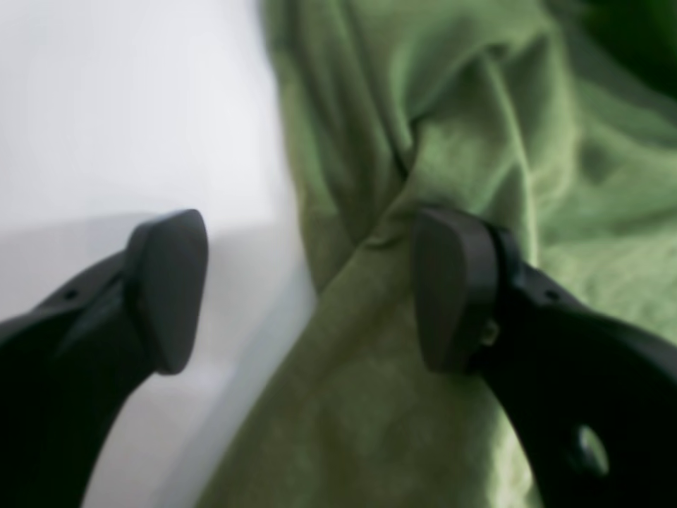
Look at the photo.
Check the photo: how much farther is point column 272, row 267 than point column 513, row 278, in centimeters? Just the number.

3.9

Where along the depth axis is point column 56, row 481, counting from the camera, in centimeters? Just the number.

6.2

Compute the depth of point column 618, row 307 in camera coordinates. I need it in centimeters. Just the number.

12.3

